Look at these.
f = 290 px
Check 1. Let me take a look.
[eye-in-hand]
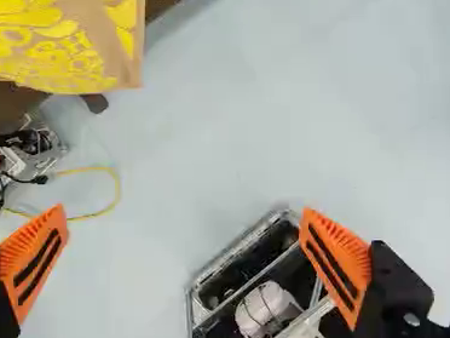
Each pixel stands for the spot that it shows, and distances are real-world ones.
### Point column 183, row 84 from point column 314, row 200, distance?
718 millimetres.

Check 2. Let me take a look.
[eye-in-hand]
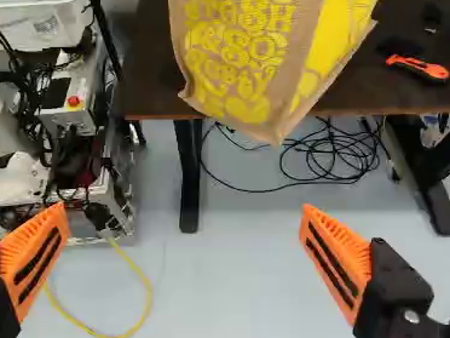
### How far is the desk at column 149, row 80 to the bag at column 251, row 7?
278 millimetres.

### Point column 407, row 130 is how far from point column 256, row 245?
758 millimetres.

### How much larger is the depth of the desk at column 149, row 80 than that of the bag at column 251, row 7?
206 millimetres.

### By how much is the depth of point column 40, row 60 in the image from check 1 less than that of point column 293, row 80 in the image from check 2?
119 millimetres.

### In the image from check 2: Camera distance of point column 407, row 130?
1230 millimetres.

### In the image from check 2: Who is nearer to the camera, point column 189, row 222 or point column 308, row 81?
Point column 308, row 81.

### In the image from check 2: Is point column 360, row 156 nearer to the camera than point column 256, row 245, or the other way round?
Point column 256, row 245.

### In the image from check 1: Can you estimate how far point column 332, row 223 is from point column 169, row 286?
1217 millimetres.

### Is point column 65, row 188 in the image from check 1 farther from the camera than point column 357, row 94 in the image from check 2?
Yes.

